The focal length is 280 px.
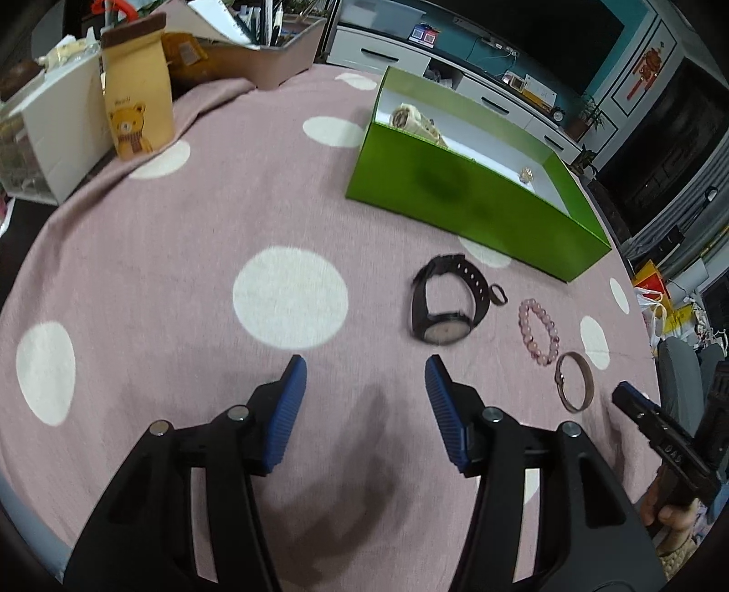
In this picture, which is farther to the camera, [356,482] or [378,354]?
[378,354]

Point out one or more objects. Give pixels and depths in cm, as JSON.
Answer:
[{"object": "watch", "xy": [444, 304], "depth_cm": 19.8}, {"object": "cloth", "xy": [182, 255], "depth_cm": 15.5}, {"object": "green box", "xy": [469, 200], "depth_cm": 20.4}]

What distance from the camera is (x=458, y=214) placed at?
8.63 inches

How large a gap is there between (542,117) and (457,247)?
208.5 cm

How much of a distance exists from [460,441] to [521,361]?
0.16 metres

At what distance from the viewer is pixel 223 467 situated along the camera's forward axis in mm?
53

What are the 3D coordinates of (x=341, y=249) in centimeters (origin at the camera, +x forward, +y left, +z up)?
(19.5, 1.6, 2.7)

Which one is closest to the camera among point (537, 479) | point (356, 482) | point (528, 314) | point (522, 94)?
point (356, 482)

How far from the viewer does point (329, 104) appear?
1.007 feet

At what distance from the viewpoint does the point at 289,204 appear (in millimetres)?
202

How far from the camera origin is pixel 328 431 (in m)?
0.13

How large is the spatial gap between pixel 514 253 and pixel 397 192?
13.3 cm

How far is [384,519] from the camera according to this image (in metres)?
0.12

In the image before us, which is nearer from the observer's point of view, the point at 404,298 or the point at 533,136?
the point at 404,298

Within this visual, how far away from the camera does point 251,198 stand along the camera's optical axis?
19.4cm

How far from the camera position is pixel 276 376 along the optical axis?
0.461ft

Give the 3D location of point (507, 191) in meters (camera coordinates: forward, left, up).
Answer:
(0.189, -0.112, 0.076)

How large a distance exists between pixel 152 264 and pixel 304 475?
15.8cm
